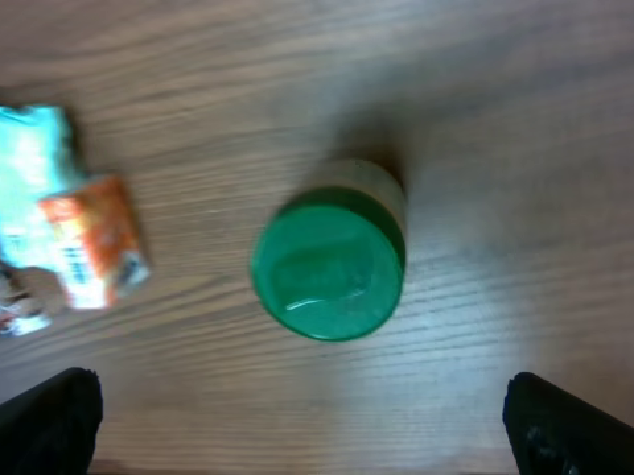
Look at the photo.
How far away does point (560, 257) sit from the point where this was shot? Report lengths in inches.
9.5
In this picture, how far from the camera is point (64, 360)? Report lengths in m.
0.367
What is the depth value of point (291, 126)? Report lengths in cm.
24.4
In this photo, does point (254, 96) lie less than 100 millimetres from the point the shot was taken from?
no
